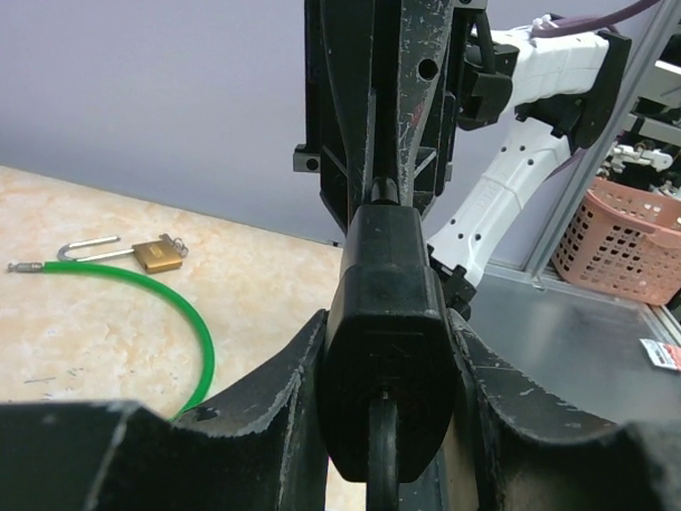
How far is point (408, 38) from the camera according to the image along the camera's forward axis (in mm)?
186

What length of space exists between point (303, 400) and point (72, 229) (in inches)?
28.05

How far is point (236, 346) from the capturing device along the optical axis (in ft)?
1.902

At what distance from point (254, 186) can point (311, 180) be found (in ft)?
0.325

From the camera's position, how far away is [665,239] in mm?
790

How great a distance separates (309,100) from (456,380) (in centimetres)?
17.3

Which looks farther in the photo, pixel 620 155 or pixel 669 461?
pixel 620 155

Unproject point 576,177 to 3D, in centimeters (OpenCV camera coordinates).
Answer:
(39.8, -13.2, 78.1)

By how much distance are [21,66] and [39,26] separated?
0.074 metres

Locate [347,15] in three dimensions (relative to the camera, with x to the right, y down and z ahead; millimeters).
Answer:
(3, -93, 188)

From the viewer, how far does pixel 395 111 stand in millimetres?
183

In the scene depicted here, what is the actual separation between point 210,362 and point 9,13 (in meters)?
0.607

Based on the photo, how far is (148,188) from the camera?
0.862m

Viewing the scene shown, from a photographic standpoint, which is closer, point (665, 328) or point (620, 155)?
point (665, 328)

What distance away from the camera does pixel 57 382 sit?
488 millimetres

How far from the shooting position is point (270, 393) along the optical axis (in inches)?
3.29

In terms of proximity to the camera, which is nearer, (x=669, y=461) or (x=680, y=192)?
(x=669, y=461)

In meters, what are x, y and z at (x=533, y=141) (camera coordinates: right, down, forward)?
(0.210, -0.124, 0.506)

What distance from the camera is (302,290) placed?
0.700 metres

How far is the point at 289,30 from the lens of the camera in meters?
0.708

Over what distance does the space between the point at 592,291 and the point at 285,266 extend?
0.585 m

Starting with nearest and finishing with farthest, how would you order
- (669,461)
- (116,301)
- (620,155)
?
(669,461)
(116,301)
(620,155)

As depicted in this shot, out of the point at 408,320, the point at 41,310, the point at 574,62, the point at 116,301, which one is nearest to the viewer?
the point at 408,320
